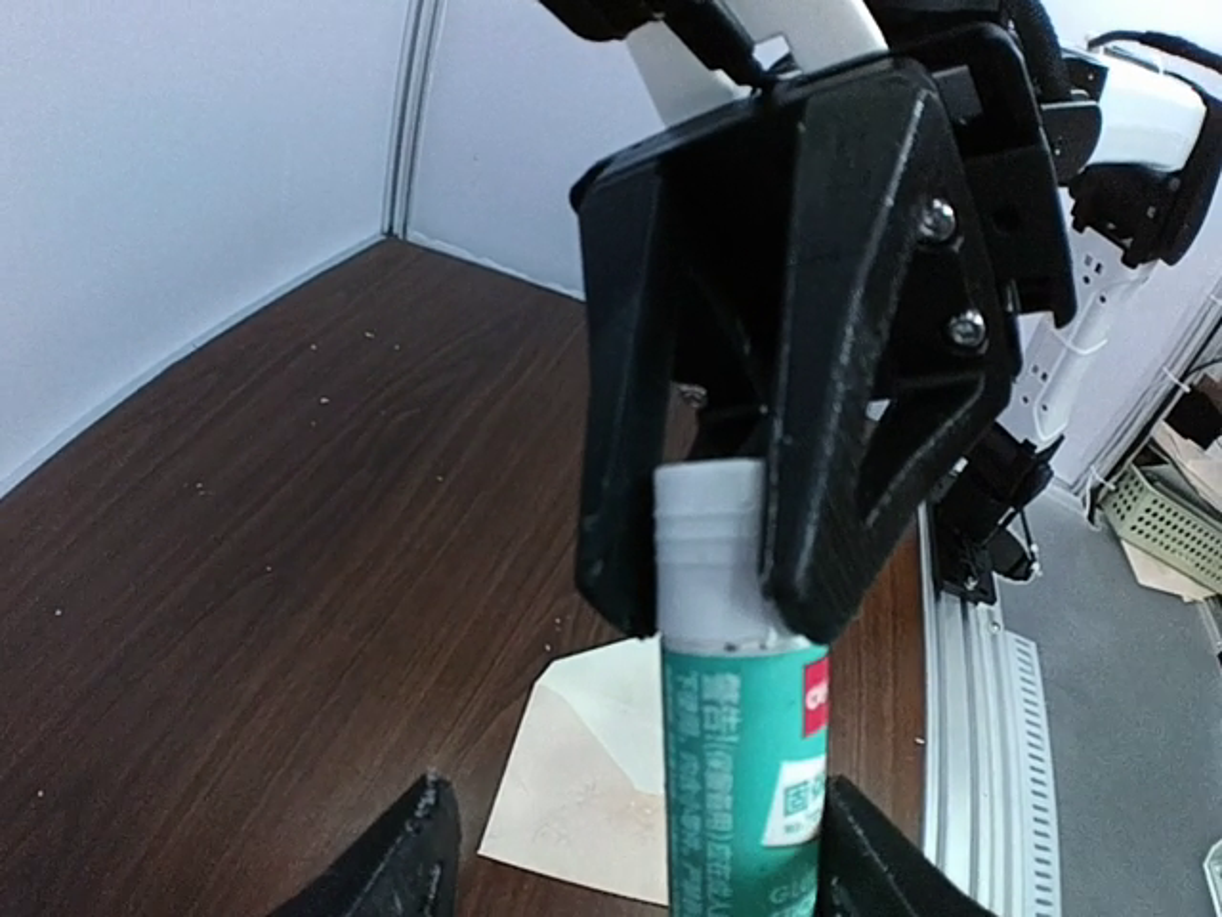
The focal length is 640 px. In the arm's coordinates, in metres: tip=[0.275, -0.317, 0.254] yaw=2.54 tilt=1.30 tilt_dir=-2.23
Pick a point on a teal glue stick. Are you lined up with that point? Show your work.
Teal glue stick: pixel (745, 682)
Where the gripper would land, going straight down: (634, 811)
Gap right in the picture ~ 0.005 m
Gap up in the picture ~ 0.003 m
Picture right, in the arm's axes = (cos(yaw), sin(yaw)) = (cos(2.54), sin(2.54)) = (-0.824, 0.566)
Picture up, in the arm's axes = (-sin(yaw), cos(yaw)) = (-0.566, -0.824)
Move = gap right * picture right + gap up * picture up = 0.005 * (-0.824, 0.566) + 0.003 * (-0.566, -0.824) = (-0.006, 0.000) m
Goal = tip + move = (0.275, -0.317) + (-0.006, 0.000) = (0.269, -0.317) m
Distance to move = sqrt((-0.006)**2 + 0.000**2) = 0.006 m
Lined up (within 0.02 m)? 0.006 < 0.02, so yes
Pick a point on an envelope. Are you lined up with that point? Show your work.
Envelope: pixel (579, 810)
Where the gripper would land, going straight down: (634, 811)
Gap right in the picture ~ 0.026 m, after correcting for the viewing angle (in raw pixels, the point is left of the landing spot)
Gap up in the picture ~ 0.088 m
Picture right, in the arm's axes = (cos(yaw), sin(yaw)) = (cos(2.54), sin(2.54)) = (-0.824, 0.566)
Picture up, in the arm's axes = (-sin(yaw), cos(yaw)) = (-0.566, -0.824)
Move = gap right * picture right + gap up * picture up = 0.026 * (-0.824, 0.566) + 0.088 * (-0.566, -0.824) = (-0.071, -0.058) m
Goal = tip + move = (0.275, -0.317) + (-0.071, -0.058) = (0.204, -0.375) m
Distance to move = sqrt((-0.071)**2 + (-0.058)**2) = 0.092 m
Lined up (within 0.02 m)? 0.092 >= 0.02, so no
